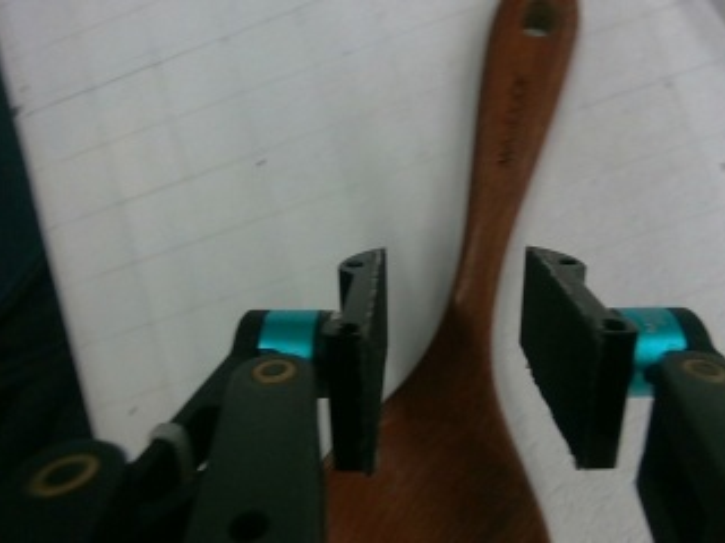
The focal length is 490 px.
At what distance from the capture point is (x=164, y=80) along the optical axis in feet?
0.52

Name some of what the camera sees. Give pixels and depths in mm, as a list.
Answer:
- spoon (513, 111): 123 mm

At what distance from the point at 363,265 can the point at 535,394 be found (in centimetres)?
6.8

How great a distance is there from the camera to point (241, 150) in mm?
151

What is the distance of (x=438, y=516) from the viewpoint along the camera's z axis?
0.13m

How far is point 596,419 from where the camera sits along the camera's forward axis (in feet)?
0.23

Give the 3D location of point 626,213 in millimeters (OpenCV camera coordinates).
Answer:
(71, -16, 127)

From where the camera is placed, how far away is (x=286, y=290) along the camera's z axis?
14.5 cm

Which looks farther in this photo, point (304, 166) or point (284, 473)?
point (304, 166)

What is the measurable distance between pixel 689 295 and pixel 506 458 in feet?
0.21

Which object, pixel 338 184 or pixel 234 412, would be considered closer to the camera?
pixel 234 412

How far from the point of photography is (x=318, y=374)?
0.07 m

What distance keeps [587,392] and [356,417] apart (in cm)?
3.5

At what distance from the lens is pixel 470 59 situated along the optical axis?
0.14 meters

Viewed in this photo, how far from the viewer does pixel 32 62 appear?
6.62 inches

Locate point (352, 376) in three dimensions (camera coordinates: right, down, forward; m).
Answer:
(-0.001, 0.015, 0.071)

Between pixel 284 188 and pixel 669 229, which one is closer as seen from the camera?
pixel 669 229

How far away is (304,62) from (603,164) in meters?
0.09
